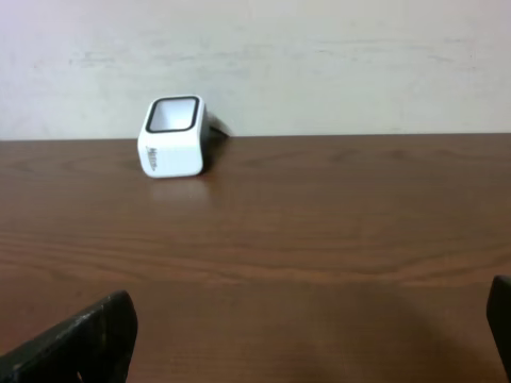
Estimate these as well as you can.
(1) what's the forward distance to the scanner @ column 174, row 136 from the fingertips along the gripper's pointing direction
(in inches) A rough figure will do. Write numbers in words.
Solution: fifteen inches
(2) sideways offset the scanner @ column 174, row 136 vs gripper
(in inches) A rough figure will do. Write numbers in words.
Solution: left seven inches
